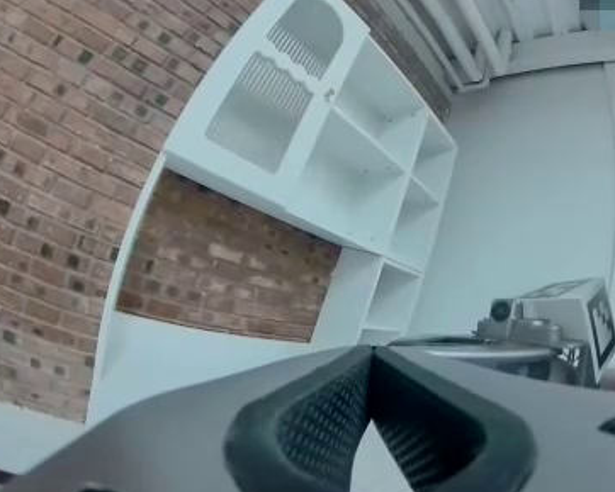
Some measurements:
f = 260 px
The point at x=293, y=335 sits 1053 mm from the camera.
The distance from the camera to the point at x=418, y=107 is 899 mm.
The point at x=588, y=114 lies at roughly 739 mm from the camera.
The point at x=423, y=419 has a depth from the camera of 72 mm.
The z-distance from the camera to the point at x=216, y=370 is 800 mm.
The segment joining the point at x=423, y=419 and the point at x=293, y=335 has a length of 1033 mm.
